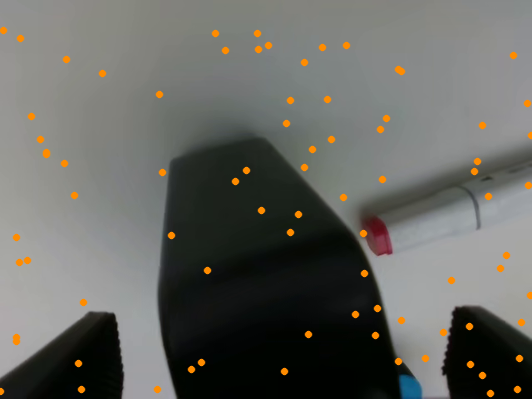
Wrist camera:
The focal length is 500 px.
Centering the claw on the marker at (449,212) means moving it 0.06 meters to the right and 0.00 meters up.
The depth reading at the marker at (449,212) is 0.18 meters.
